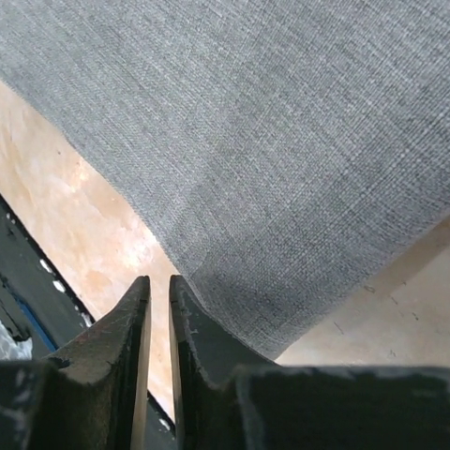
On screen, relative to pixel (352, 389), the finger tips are higher.
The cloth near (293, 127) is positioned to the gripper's right.
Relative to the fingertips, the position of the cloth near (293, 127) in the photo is higher.
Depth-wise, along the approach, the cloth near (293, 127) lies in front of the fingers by 19 millimetres.
